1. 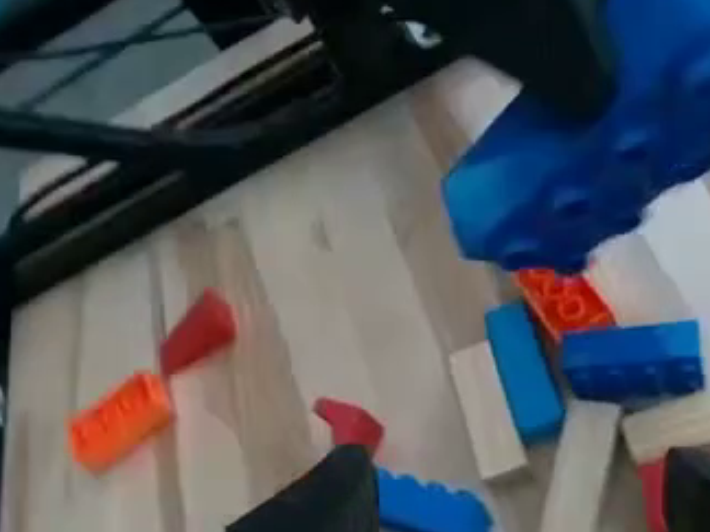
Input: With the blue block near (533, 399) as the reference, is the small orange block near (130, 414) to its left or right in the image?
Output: Left.
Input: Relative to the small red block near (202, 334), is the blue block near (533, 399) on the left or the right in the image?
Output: Right.
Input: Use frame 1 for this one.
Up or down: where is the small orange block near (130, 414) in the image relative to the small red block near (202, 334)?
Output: Down.
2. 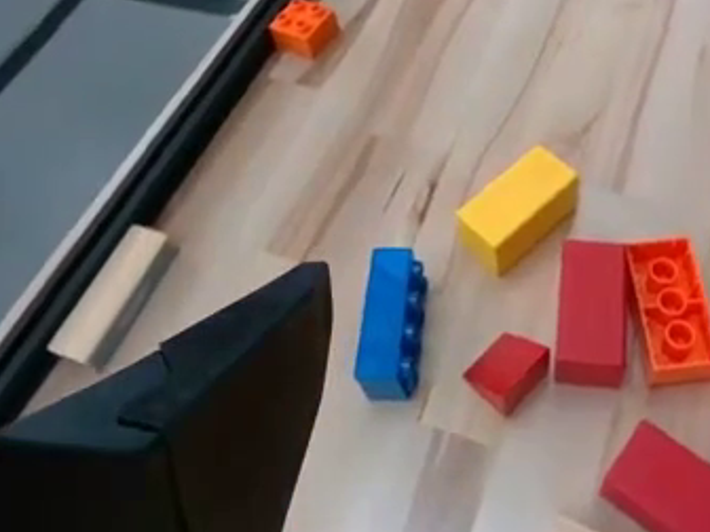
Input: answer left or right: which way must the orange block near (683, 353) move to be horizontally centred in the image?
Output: Left.
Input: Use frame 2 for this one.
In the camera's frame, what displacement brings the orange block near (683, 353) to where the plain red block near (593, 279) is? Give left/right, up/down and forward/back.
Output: Left 3.8 centimeters, up 3.1 centimeters, forward 1.3 centimeters.
